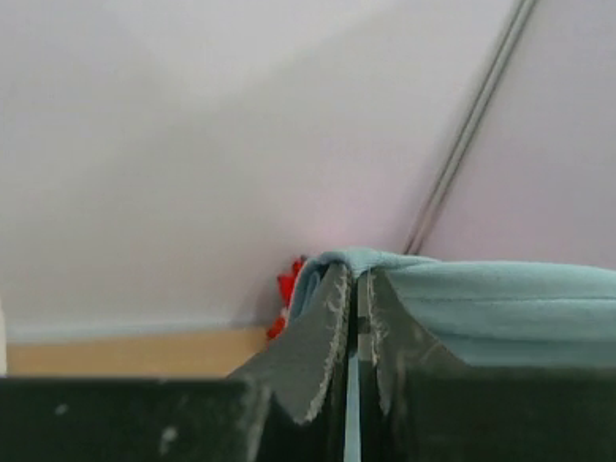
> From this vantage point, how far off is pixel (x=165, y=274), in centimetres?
107.6 centimetres.
